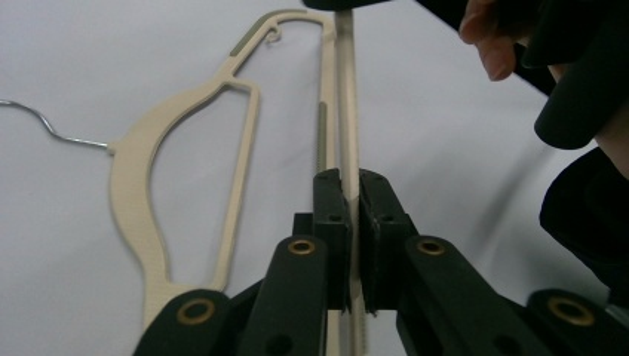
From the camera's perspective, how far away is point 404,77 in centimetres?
31.5

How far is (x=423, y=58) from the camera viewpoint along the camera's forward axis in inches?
13.70

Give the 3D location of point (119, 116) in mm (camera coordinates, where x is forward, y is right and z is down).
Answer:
(194, -118, -37)

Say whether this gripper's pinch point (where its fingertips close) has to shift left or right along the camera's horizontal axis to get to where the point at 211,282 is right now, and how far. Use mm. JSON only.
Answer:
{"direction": "left", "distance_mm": 60}

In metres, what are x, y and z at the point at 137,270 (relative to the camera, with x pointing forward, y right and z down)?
(0.150, -0.083, 0.044)

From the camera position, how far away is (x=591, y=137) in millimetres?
141

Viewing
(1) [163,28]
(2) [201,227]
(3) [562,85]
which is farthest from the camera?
(1) [163,28]

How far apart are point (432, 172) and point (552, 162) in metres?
0.15

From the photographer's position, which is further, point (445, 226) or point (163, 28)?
point (163, 28)

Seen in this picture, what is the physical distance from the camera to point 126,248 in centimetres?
15.4

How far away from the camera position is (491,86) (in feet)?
1.18

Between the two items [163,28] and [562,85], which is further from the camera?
[163,28]

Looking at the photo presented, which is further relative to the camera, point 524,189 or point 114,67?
point 524,189

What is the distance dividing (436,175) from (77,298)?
23.3 cm

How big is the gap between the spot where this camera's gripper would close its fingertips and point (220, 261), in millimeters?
83

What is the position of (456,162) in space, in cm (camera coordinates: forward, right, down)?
(26.5, 11.7, -1.3)

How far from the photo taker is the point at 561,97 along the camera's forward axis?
0.459ft

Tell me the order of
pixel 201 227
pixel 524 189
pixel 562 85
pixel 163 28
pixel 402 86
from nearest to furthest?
1. pixel 562 85
2. pixel 201 227
3. pixel 163 28
4. pixel 524 189
5. pixel 402 86

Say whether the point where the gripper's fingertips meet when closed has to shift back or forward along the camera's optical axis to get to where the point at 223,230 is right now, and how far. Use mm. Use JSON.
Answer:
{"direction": "forward", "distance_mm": 59}

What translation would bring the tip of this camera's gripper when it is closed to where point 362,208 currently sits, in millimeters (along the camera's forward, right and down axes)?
(-25, 4, 1)

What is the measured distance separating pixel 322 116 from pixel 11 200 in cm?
18.3

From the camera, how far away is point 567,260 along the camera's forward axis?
24.1 centimetres

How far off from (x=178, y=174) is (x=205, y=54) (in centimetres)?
11.3

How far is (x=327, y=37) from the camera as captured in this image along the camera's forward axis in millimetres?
305

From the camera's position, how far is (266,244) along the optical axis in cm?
17.7

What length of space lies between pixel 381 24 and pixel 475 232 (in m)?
0.25

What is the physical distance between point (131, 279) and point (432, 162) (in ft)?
0.71
